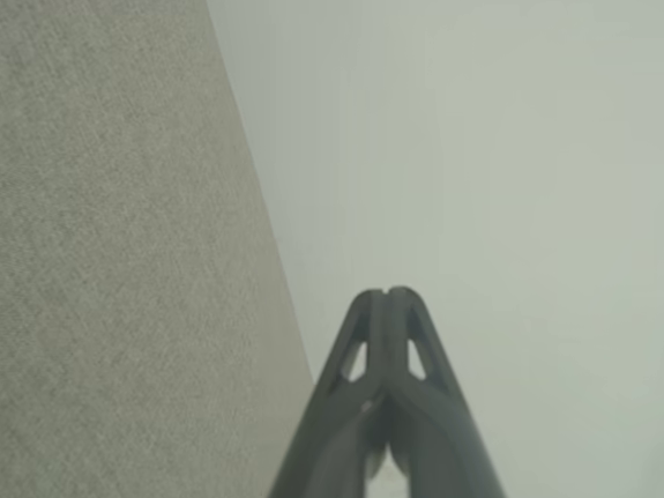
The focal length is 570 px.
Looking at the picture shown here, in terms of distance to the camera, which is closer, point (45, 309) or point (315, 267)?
point (45, 309)

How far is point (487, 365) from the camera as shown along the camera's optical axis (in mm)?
787

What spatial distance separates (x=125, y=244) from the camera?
25.6 cm

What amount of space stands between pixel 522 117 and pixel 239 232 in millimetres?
359

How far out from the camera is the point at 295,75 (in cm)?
59.4

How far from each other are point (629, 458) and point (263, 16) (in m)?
0.838

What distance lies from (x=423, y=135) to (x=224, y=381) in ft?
1.239

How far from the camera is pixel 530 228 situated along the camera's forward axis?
0.659m

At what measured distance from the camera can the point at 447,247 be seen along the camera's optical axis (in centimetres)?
68.6

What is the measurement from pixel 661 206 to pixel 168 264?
1.880ft

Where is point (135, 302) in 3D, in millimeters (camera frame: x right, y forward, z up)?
(-84, 259, -23)

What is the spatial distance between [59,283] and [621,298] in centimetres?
67.8

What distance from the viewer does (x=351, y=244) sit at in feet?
2.296

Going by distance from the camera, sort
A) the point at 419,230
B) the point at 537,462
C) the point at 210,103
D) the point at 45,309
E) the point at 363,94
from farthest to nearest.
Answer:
the point at 537,462, the point at 419,230, the point at 363,94, the point at 210,103, the point at 45,309

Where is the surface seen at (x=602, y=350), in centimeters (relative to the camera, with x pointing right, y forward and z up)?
(37.6, 75.0, -14.0)

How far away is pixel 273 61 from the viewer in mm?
590

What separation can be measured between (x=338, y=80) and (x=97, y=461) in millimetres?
455

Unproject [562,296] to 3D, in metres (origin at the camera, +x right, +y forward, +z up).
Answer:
(0.299, 0.708, -0.060)

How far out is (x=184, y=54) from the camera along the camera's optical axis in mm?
330

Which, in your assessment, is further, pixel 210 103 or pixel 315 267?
pixel 315 267

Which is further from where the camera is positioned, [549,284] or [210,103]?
[549,284]

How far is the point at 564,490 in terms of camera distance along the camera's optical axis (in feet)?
3.024

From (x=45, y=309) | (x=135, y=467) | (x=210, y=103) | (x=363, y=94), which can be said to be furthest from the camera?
(x=363, y=94)
